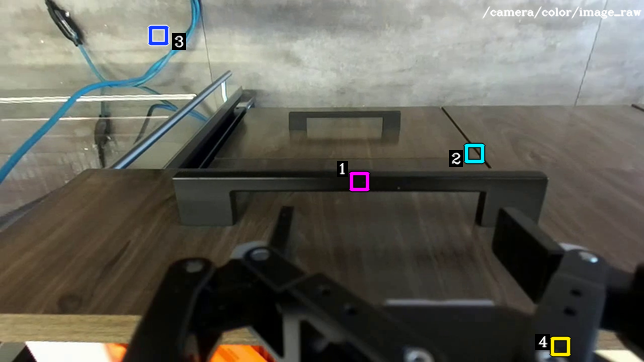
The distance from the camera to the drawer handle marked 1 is 0.220 m.
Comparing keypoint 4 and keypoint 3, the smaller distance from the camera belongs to keypoint 4.
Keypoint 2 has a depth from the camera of 0.660 m.
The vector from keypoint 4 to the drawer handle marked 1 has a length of 0.154 m.
